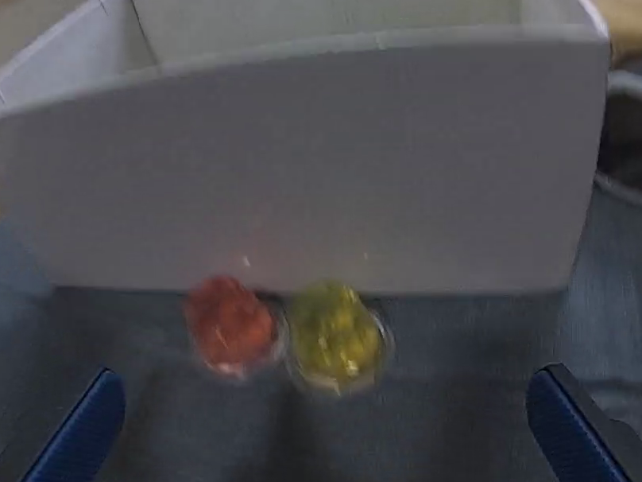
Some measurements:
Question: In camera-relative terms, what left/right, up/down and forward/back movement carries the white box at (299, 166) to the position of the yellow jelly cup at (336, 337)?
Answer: right by 1.3 cm / down by 6.2 cm / forward by 0.8 cm

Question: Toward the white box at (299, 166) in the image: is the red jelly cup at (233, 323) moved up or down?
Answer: up

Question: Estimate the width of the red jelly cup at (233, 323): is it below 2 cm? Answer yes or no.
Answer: no

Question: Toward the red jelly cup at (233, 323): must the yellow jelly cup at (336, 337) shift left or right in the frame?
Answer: left

